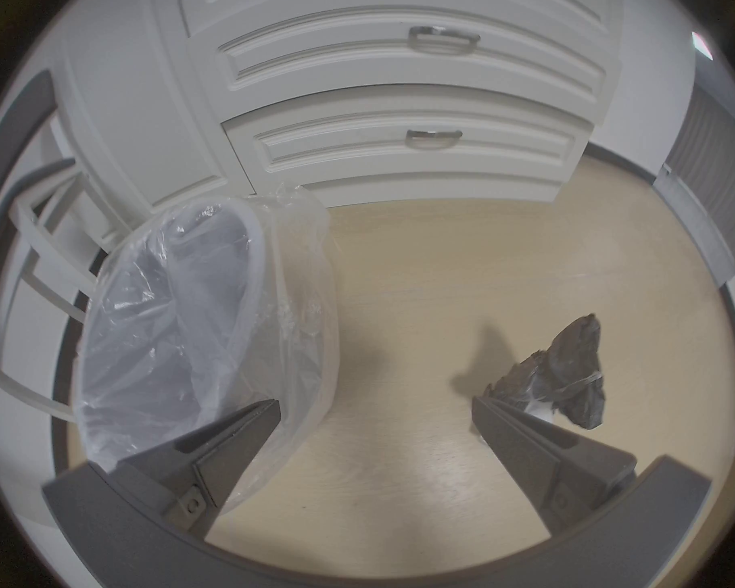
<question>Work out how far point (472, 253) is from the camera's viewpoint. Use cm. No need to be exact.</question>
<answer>About 39 cm</answer>
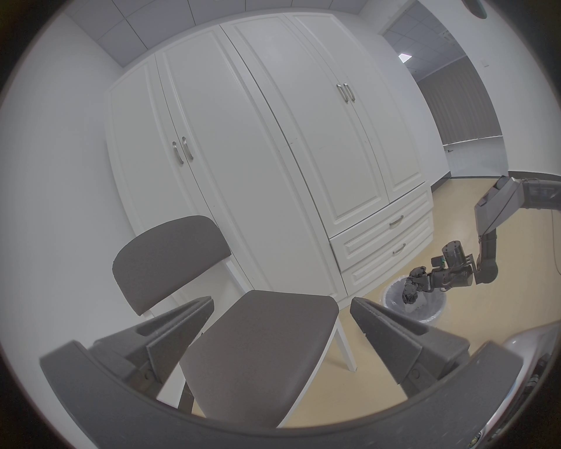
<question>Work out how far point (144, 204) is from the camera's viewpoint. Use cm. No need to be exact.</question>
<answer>About 52 cm</answer>
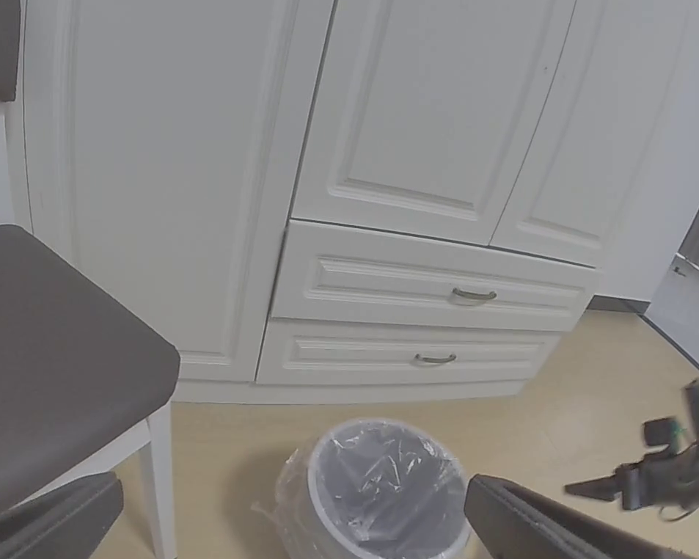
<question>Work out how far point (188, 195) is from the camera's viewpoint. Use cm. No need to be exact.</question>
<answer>About 52 cm</answer>
